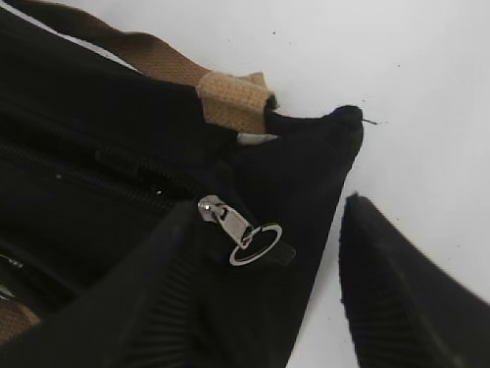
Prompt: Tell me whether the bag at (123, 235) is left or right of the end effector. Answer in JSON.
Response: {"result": "left"}

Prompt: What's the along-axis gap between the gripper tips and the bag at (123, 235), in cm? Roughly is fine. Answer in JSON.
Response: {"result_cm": 3}

